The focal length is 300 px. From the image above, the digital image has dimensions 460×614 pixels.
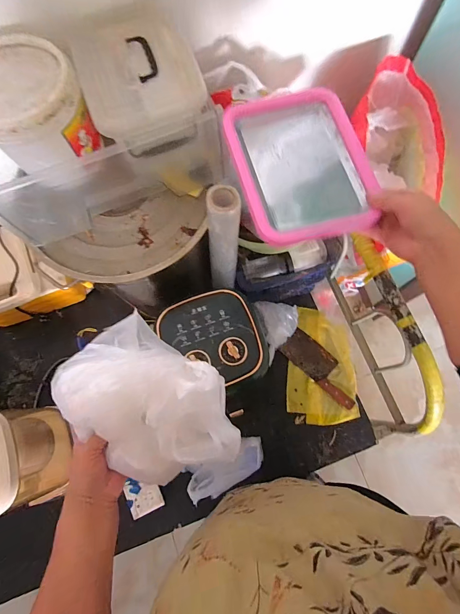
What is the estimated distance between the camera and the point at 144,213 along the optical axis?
25.06 inches

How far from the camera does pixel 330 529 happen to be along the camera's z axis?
254 mm

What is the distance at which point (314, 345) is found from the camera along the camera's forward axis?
95.5 centimetres

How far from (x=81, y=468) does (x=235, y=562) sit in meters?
0.216

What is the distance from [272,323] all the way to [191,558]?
644 mm

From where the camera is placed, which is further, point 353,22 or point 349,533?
point 353,22

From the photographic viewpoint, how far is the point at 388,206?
382 millimetres

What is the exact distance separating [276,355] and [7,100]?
0.829 m

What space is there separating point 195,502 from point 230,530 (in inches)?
13.92

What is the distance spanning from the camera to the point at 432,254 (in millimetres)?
344

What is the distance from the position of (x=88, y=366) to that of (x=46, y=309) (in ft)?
2.482

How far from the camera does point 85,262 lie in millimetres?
634

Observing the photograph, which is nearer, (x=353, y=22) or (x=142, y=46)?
(x=142, y=46)

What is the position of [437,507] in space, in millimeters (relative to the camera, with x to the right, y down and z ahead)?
(873, 841, 1186)

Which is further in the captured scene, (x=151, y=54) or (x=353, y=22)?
(x=353, y=22)

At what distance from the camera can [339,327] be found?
0.988 metres

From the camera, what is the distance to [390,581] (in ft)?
0.648

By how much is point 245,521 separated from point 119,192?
60.6 centimetres

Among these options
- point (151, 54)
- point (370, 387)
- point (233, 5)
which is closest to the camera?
point (151, 54)

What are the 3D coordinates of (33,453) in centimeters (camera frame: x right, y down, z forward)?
(-46.8, 35.3, 72.1)

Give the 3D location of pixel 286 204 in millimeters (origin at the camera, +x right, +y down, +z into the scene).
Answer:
(77, -136, 410)

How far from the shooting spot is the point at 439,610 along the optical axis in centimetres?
16.8

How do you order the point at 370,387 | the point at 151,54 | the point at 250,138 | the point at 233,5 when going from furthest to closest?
the point at 370,387
the point at 233,5
the point at 151,54
the point at 250,138
